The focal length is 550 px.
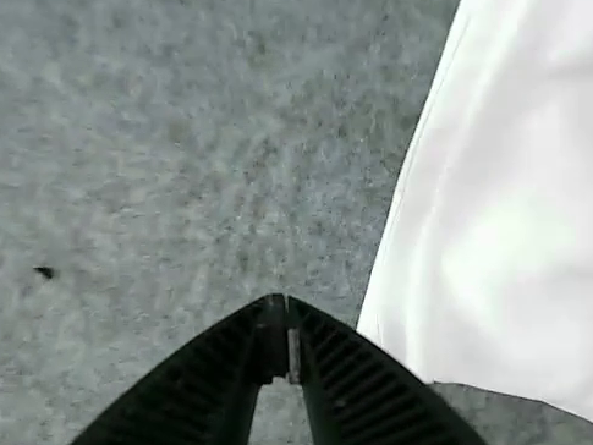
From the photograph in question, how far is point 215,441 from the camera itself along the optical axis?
0.286ft

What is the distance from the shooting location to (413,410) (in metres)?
0.091

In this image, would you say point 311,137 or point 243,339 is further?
point 311,137

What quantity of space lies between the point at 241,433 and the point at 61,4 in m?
0.139

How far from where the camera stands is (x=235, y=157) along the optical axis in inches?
7.19

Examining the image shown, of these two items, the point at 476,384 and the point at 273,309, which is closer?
the point at 273,309

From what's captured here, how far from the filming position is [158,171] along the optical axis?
18.5cm

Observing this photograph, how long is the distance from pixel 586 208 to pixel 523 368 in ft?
0.203

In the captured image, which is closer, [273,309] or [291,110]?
[273,309]

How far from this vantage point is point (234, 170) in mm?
184

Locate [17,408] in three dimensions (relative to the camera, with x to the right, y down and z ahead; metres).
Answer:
(-0.106, 0.071, 0.215)

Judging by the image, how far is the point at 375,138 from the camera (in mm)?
180

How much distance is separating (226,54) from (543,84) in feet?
0.328

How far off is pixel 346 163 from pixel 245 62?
0.045 m

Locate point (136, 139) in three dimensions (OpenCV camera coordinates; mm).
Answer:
(-52, -27, 182)

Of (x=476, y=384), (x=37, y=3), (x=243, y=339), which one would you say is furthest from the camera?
(x=476, y=384)

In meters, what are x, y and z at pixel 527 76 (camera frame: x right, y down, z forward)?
(0.073, -0.046, 0.174)

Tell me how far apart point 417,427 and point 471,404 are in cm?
13.6

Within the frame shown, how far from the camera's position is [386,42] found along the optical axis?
0.565 ft

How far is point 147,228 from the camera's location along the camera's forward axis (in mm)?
191

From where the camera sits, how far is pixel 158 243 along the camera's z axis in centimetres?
19.2

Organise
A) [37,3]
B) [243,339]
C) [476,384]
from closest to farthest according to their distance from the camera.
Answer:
[243,339]
[37,3]
[476,384]

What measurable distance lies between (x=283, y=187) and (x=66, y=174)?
72 mm
